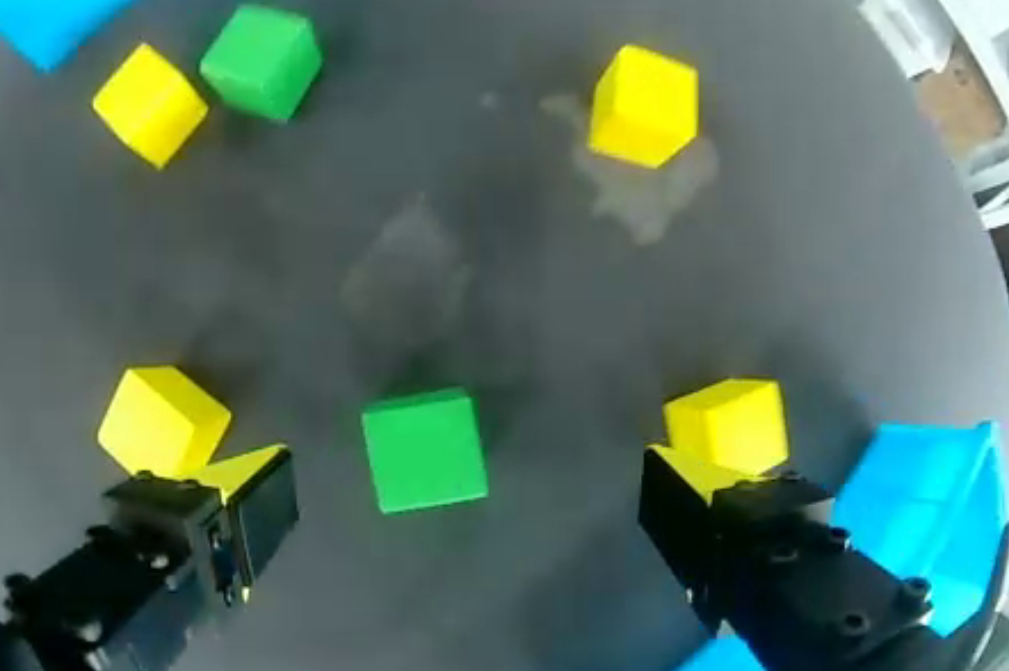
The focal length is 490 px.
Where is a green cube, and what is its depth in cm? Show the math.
Location: (421, 450)
Edge pixels: (369, 461), (480, 442)
Span in pixels = sqrt((480 - 369)^2 + (461 - 442)^2) = 113 px
Actual span: about 3.0 cm
Depth = focal length * actual span / span in pixels = 490 * 3.0 / 113 = 13.0 cm
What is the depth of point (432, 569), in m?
0.141
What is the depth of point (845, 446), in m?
0.160
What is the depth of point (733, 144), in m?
0.173
